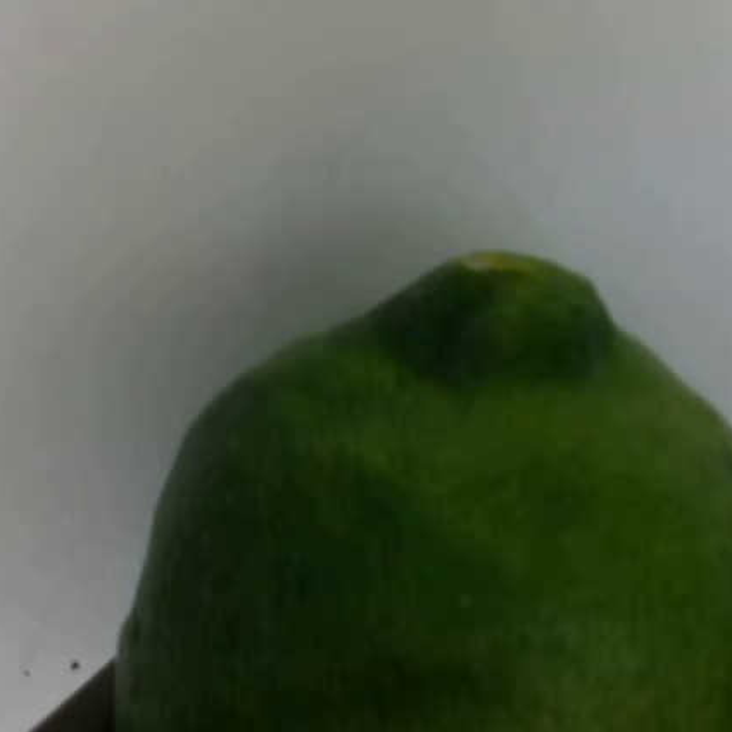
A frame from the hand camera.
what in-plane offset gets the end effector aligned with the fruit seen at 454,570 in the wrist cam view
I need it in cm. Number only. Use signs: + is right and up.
[0, 4]
